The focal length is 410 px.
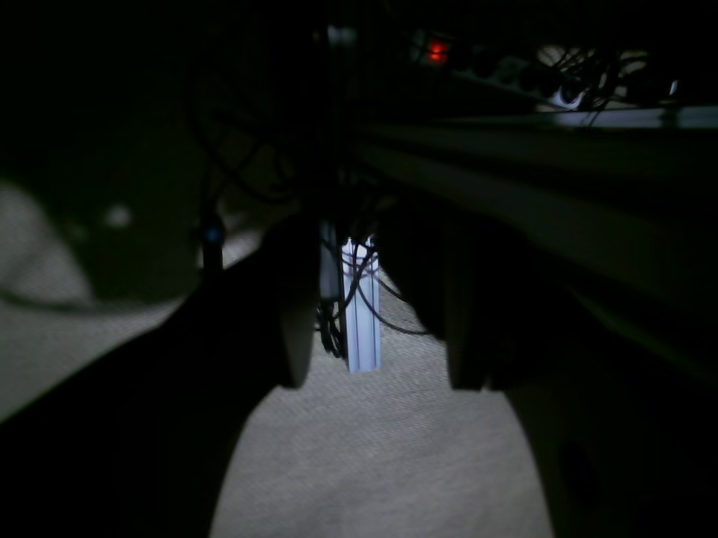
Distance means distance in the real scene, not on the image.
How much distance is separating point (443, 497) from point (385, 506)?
0.385ft

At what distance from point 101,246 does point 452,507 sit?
0.775 m

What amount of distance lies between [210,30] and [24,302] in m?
0.429

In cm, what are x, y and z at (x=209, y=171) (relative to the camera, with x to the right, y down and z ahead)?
(-19.1, -12.6, 54.5)

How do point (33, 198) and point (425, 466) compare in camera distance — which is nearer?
point (33, 198)

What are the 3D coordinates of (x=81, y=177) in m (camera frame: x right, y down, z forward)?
(-0.340, -0.113, 0.530)

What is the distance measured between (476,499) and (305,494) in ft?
1.159

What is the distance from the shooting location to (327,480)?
73.1 cm

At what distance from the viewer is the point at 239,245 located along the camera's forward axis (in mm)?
583

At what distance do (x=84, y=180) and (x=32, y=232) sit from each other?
96 millimetres

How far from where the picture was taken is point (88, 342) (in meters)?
0.601

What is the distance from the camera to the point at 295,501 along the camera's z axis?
2.413 feet

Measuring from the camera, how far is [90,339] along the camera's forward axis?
600mm

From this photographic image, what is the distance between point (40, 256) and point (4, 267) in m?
0.046

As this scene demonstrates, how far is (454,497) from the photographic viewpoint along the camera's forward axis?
797mm

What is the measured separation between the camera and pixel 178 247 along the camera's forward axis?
0.573 m

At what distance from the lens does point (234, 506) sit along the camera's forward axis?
720 mm

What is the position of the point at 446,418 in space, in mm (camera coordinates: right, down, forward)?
(162, 275, 730)

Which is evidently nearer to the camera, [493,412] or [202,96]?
[202,96]

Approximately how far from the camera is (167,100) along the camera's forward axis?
51.1 cm
